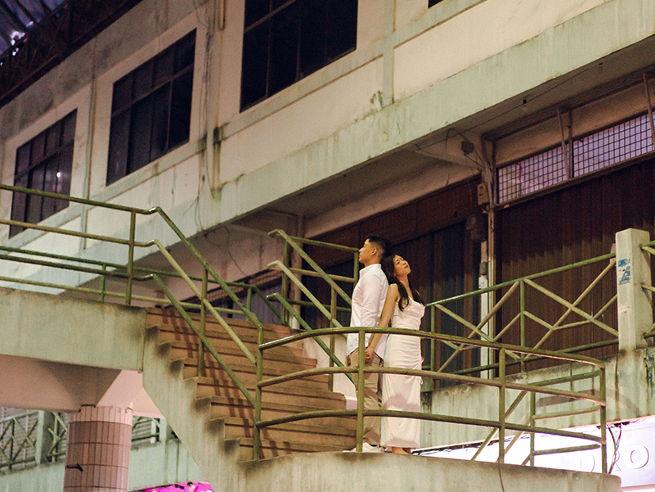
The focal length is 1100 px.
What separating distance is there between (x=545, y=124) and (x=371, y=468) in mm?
6791

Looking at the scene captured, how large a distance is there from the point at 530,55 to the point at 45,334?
6.56 m

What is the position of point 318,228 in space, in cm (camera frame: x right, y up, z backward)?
(-15, 29, -1849)

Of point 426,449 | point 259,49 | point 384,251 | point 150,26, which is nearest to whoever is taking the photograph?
point 384,251

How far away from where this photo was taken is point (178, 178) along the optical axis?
19.9 m

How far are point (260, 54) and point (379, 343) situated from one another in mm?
9075

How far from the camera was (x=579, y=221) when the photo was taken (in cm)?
1364

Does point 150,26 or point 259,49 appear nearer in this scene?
point 259,49

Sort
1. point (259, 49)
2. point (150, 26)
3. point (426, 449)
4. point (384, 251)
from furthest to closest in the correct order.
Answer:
point (150, 26) > point (259, 49) > point (426, 449) > point (384, 251)

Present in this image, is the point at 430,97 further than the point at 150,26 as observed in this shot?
No

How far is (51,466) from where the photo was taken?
20.5 metres

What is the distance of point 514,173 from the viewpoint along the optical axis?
14.9 m

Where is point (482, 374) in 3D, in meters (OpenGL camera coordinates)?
(1.97, -1.63, -13.82)

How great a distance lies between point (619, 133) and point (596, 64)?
1.43 metres

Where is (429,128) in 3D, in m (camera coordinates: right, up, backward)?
(1.32, 1.51, -14.15)

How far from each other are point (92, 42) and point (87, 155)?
263 centimetres

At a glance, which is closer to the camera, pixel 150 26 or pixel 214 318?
pixel 214 318

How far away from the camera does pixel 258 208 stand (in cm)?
1738

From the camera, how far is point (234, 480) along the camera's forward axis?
10216 mm

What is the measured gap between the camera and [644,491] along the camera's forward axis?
41.2 feet

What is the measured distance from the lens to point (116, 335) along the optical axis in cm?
1319

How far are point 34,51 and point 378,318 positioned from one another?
18.5 m

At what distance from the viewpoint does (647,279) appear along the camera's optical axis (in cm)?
1069
